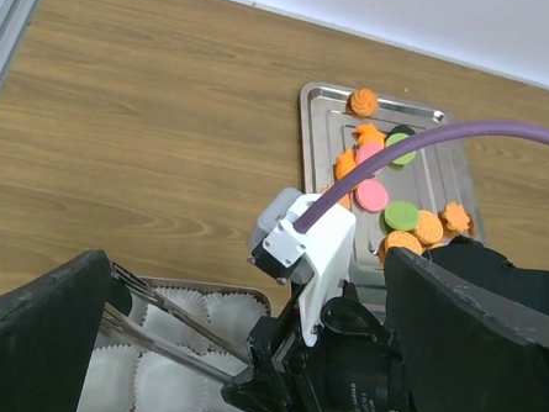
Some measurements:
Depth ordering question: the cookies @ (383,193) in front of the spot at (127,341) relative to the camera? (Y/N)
N.
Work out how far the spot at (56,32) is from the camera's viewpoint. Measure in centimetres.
Around 60.8 centimetres.
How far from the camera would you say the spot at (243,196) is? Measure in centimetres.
Around 57.6 centimetres.
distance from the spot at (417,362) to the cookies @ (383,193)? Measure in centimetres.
Around 52.4 centimetres.
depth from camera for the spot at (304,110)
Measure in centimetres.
Around 65.9 centimetres.
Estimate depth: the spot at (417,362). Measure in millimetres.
Around 123 millimetres.
